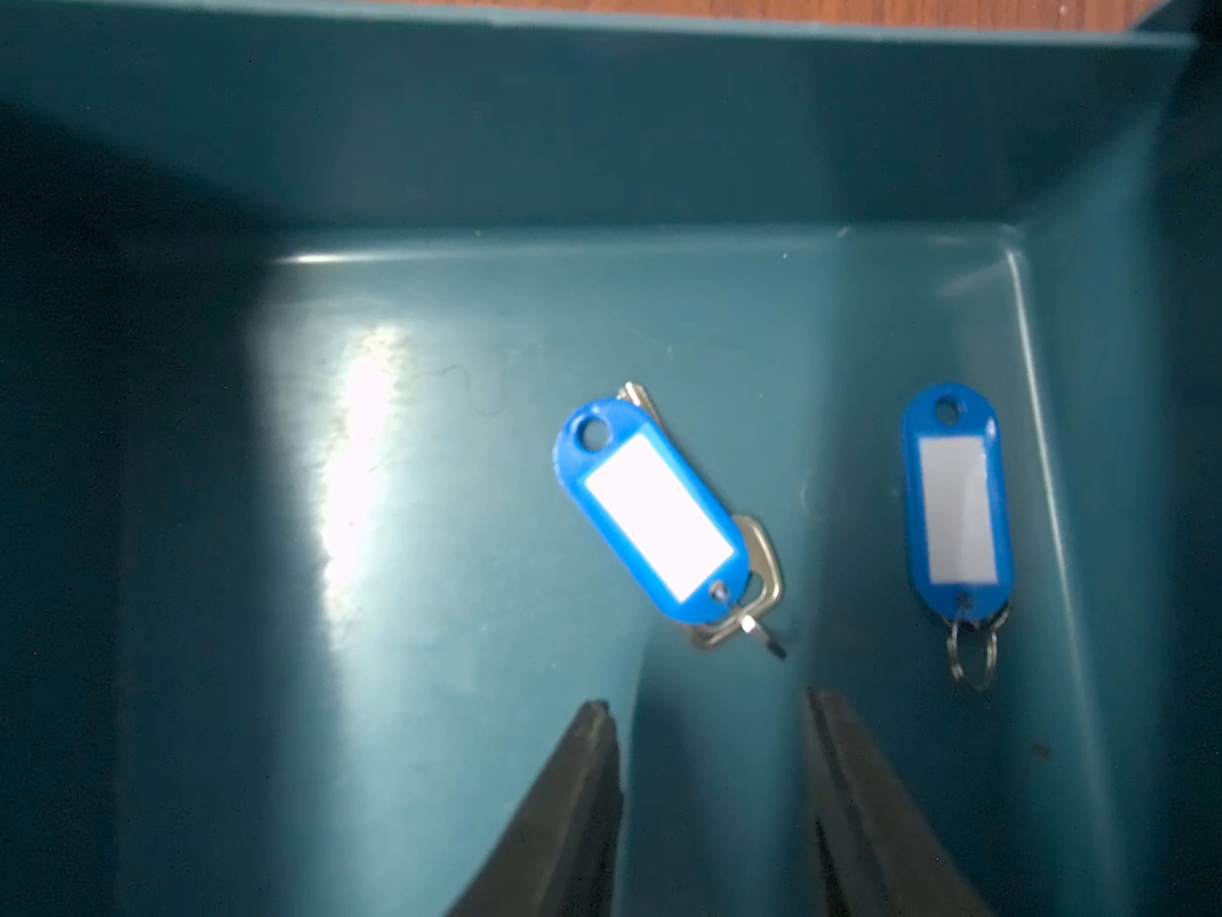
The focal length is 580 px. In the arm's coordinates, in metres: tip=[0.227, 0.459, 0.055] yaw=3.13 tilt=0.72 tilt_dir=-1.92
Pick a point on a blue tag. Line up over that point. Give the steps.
Blue tag: at (651, 509)
Spot straight below the gripper: (648, 695)
Offset right in the image ≈ -0.002 m
Offset up in the image ≈ 0.034 m
Image right, in the arm's axes = (cos(yaw), sin(yaw)) = (cos(3.13), sin(3.13)) = (-1.000, 0.012)
Image up, in the arm's axes = (-sin(yaw), cos(yaw)) = (-0.012, -1.000)
Move = offset right · image right + offset up · image up = -0.002 · (-1.000, 0.012) + 0.034 · (-0.012, -1.000) = (0.002, -0.034) m
New position = tip + move = (0.227, 0.459) + (0.002, -0.034) = (0.229, 0.425) m
Length of the move = √(0.002² + (-0.034)²) = 0.034 m
Lined up before moving (within 0.02 m)? 0.034 ≥ 0.02, so no
